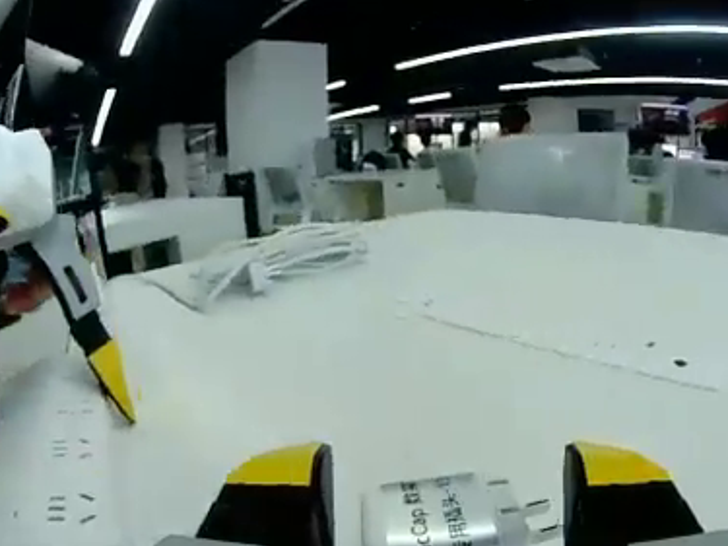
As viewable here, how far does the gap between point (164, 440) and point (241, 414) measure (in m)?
0.05

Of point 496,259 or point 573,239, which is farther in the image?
point 573,239

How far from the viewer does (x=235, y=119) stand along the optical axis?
177.40 inches

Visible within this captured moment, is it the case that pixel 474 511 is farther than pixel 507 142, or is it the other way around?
pixel 507 142

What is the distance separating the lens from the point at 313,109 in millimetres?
4617

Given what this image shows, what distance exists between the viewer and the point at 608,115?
393.9 cm

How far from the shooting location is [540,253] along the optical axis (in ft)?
1.72

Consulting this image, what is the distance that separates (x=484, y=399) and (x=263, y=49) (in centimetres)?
487.8

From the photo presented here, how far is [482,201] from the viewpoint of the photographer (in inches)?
47.62

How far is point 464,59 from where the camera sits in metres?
4.51

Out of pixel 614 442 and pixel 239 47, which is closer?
pixel 614 442

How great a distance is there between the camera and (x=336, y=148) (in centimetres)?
423.6

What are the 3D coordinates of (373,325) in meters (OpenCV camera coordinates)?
(0.008, 0.043, 0.338)

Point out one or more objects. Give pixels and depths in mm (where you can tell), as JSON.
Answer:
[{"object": "strip", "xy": [45, 480]}, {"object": "charger", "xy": [445, 519], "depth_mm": 98}]

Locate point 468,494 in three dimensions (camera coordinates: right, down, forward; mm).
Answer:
(28, 66, 106)

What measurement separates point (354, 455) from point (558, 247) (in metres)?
0.49

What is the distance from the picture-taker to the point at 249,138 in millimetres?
4356

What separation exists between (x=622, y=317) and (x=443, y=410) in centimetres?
19.0
